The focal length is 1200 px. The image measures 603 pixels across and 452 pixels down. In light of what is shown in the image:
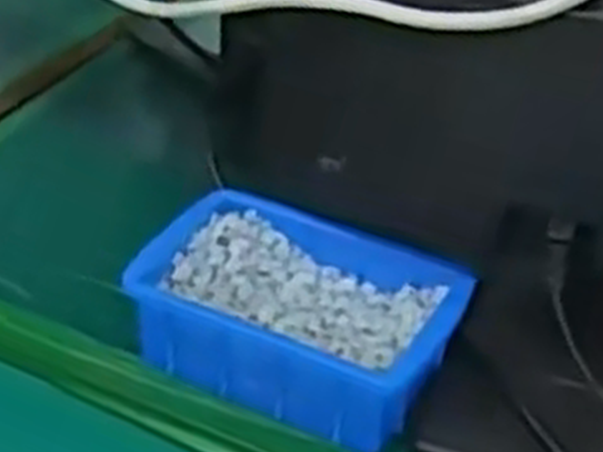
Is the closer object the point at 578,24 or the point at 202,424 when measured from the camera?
the point at 578,24

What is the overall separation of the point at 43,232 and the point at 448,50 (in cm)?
27.8

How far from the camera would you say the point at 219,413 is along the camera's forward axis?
57.4 centimetres

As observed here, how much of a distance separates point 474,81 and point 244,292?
0.499 feet

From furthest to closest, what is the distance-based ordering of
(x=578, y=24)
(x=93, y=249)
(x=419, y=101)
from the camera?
1. (x=93, y=249)
2. (x=419, y=101)
3. (x=578, y=24)

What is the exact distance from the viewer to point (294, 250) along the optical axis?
615 millimetres

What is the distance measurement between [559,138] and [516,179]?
0.030 meters

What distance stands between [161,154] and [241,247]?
0.160 metres

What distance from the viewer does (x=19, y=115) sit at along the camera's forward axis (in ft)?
2.509

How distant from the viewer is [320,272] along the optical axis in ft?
2.002

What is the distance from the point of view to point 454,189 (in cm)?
56.3

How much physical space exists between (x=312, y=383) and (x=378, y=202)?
0.313ft

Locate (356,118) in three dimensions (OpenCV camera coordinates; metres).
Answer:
(0.026, -0.050, 0.564)

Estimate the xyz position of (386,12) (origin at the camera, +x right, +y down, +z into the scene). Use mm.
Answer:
(37, -93, 530)

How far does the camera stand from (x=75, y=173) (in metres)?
0.727

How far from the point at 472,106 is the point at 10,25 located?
0.531 metres

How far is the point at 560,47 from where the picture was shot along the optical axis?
1.663ft

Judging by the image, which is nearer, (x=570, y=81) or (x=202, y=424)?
(x=570, y=81)

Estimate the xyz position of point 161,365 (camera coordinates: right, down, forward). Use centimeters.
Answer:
(-6.9, 6.8, 58.5)

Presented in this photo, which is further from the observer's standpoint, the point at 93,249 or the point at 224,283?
the point at 93,249

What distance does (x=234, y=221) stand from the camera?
61.7 centimetres

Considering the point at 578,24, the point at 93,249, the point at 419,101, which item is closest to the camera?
the point at 578,24

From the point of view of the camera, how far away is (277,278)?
1.980 ft
